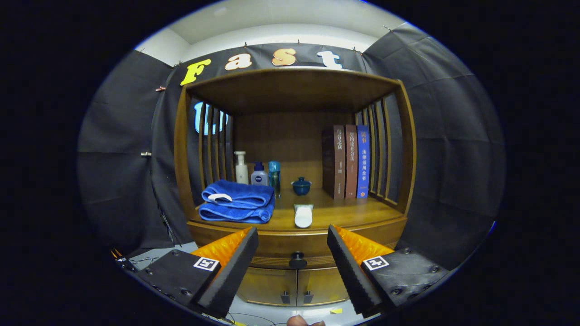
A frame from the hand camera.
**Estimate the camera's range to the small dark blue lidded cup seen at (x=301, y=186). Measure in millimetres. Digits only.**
496

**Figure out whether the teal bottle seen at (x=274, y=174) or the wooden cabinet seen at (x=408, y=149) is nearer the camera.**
wooden cabinet

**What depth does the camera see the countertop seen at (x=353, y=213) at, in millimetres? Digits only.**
334

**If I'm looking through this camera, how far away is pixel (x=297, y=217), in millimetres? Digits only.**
283

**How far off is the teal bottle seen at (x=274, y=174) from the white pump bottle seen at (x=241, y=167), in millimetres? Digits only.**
121

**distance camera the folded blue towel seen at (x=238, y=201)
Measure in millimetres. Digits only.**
322

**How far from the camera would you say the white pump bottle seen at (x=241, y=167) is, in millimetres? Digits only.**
494

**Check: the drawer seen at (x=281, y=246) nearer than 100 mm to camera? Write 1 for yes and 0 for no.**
0

